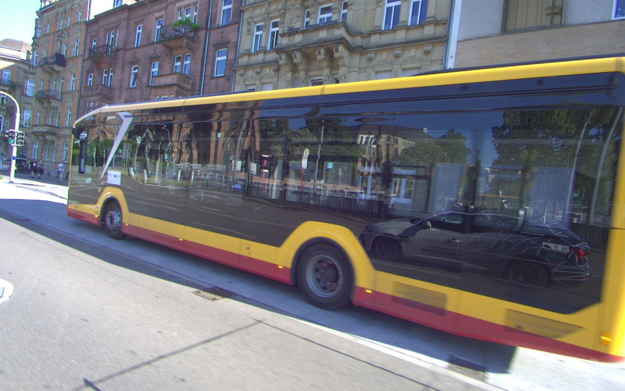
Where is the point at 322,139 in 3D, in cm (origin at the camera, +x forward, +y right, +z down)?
(488, 13, -95)

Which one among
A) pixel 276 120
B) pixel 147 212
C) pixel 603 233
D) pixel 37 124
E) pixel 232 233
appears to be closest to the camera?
pixel 603 233

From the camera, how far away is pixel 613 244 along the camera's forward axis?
2.88 metres

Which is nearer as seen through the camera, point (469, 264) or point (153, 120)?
point (469, 264)

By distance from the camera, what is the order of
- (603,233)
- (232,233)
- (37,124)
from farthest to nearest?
(37,124), (232,233), (603,233)

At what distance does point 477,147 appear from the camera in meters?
3.57

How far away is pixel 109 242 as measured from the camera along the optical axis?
7415 millimetres

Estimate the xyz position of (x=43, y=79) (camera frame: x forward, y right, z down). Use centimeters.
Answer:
(3805, -3208, -1422)

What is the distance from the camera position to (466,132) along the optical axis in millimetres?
3737

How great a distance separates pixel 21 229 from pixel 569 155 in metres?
11.2

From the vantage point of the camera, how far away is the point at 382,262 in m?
4.07

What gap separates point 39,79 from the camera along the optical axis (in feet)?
126

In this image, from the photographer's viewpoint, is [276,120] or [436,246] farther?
[276,120]

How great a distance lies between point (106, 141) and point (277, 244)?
6.02 metres

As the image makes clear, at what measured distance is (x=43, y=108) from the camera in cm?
3663

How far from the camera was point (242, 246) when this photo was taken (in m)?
5.46

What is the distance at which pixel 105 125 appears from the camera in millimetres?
7893

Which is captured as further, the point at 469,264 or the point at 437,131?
the point at 437,131

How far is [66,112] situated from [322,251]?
135ft

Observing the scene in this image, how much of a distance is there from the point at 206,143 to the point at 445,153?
5.06 m

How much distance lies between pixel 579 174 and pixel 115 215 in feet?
30.7

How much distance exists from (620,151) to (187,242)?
20.7ft

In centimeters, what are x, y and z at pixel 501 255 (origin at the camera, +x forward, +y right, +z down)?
(341, 200, 52)
